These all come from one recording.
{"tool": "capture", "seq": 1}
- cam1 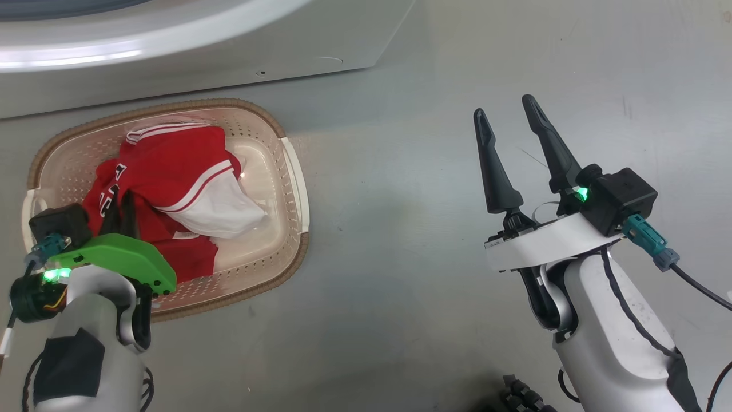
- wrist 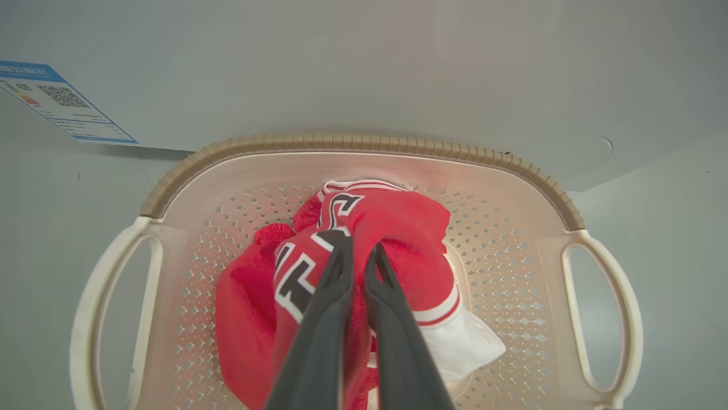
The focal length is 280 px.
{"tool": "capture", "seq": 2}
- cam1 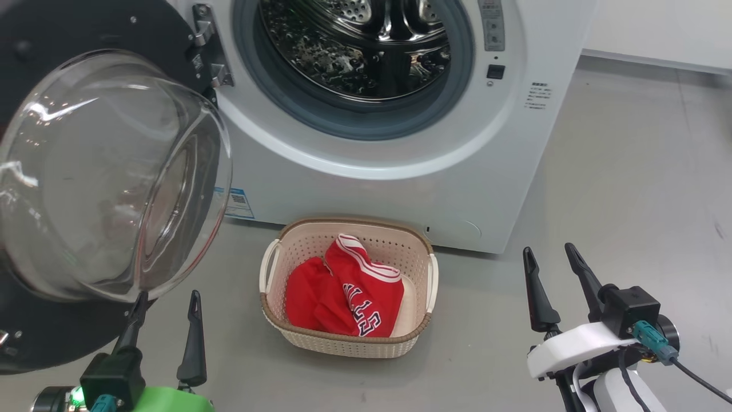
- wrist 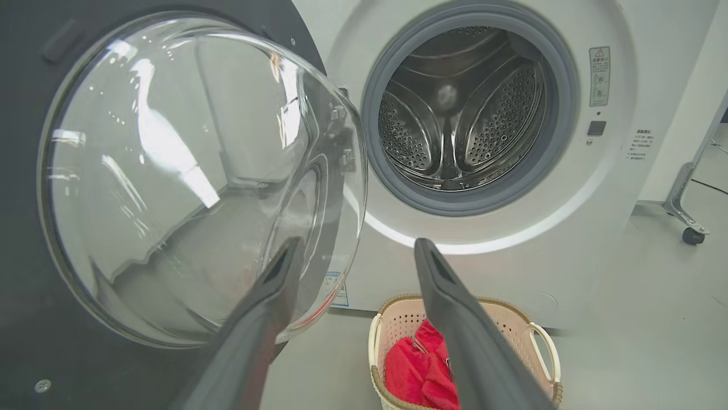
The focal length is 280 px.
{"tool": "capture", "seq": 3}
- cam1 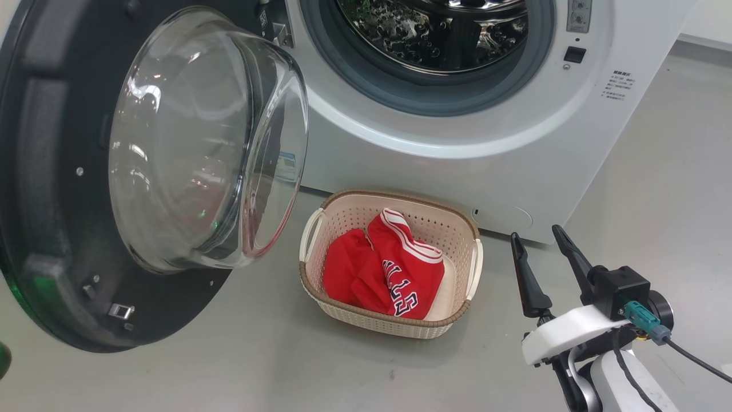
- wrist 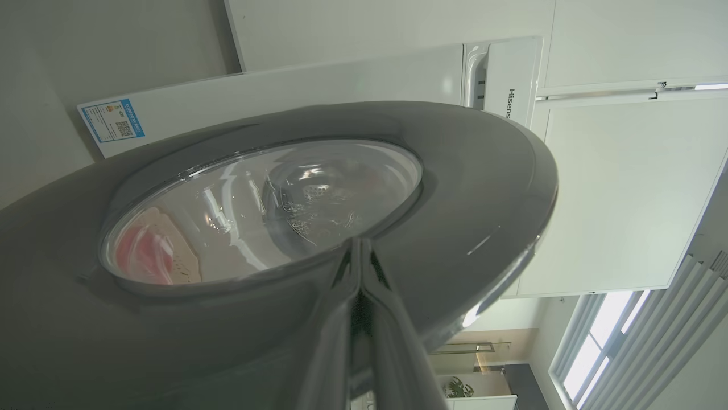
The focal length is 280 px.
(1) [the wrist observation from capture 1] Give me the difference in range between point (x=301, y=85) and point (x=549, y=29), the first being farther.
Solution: 52 millimetres
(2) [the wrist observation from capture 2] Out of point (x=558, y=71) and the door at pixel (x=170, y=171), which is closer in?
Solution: The door at pixel (x=170, y=171)
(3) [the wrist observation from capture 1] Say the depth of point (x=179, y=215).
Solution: 160 millimetres
